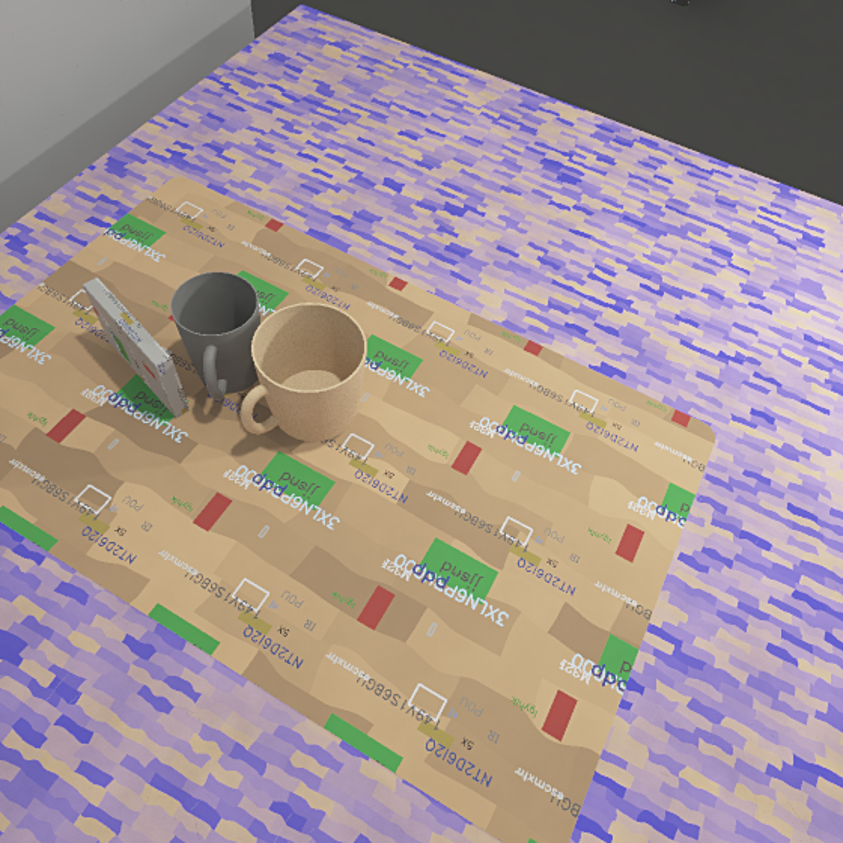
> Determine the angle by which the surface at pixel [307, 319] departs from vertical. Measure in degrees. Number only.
3
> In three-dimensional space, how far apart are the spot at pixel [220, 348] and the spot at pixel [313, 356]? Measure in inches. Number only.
3.8
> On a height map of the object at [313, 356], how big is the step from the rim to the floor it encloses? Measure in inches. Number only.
3.4
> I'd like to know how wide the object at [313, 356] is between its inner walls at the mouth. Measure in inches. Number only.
3.7
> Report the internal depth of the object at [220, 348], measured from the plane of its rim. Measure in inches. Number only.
3.6
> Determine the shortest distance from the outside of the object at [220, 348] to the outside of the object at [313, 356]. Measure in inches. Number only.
0.4
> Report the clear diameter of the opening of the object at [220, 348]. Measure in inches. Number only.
2.8
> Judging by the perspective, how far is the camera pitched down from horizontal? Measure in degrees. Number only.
57
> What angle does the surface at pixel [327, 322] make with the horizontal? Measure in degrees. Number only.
87
